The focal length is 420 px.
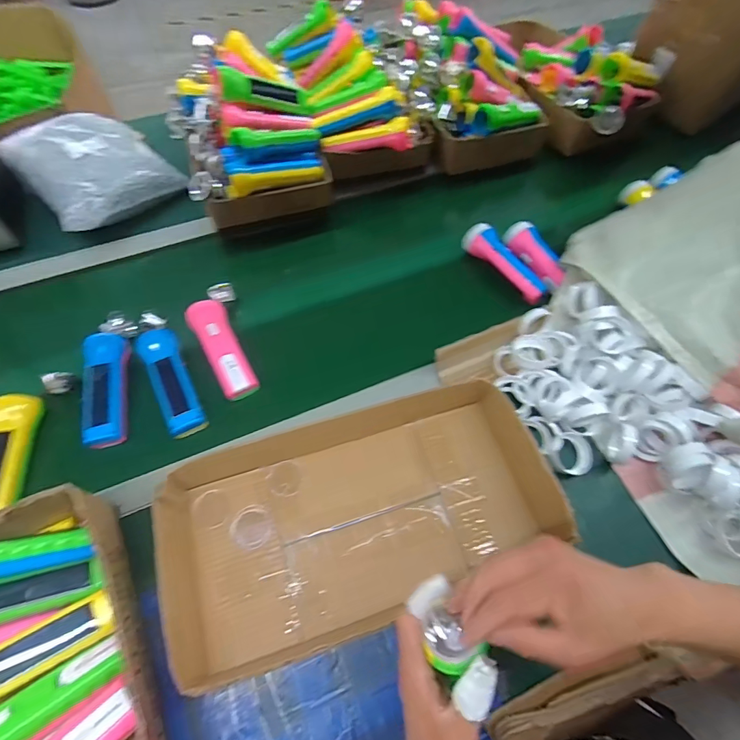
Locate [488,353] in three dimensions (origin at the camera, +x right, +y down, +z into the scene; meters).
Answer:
(0.170, -0.024, 0.609)

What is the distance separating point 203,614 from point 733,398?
70.6cm

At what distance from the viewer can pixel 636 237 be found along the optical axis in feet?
2.074

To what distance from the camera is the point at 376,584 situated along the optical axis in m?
0.476

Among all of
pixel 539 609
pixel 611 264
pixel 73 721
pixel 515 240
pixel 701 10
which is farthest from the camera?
pixel 701 10

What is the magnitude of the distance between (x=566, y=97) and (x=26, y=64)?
1.466m

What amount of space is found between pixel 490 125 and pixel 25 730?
994 millimetres

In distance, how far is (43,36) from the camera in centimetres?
120.4

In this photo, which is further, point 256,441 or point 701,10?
point 701,10

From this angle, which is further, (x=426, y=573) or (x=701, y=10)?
(x=701, y=10)

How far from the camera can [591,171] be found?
0.872 m

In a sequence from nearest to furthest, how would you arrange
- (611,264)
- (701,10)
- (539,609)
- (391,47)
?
(539,609) → (611,264) → (701,10) → (391,47)

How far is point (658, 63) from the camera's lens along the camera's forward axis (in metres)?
0.861

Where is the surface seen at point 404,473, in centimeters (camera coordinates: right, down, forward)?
(4.5, 13.3, 54.2)

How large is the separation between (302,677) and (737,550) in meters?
0.521

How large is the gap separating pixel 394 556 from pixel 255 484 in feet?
0.621

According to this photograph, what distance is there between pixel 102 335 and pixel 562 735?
2.351ft

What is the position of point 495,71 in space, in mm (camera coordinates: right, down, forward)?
(240, -570, 808)

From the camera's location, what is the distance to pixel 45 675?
383 mm

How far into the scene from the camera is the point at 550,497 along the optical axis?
0.463 m

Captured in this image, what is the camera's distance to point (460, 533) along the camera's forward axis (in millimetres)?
500

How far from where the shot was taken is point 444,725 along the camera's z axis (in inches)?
12.12
